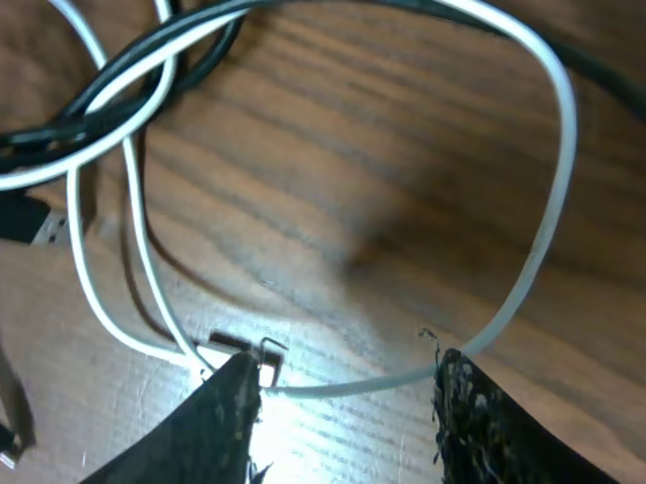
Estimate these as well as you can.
- direct distance pixel (530, 356)–pixel (592, 70) (inches): 3
- direct distance pixel (4, 149)–pixel (534, 390) (inches): 7
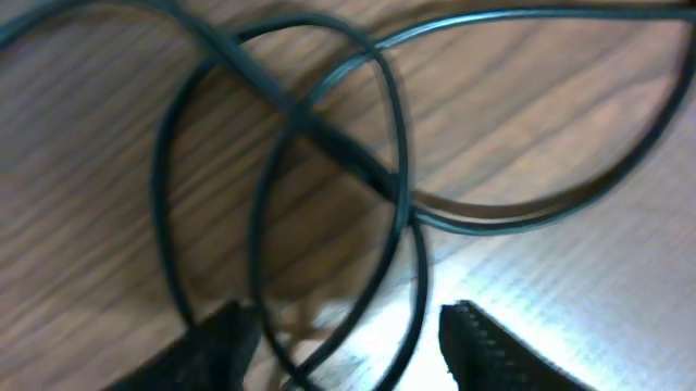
- direct distance pixel (320, 21)–pixel (520, 274) (inches): 5
- direct distance pixel (382, 290)–pixel (324, 64) (inches): 3
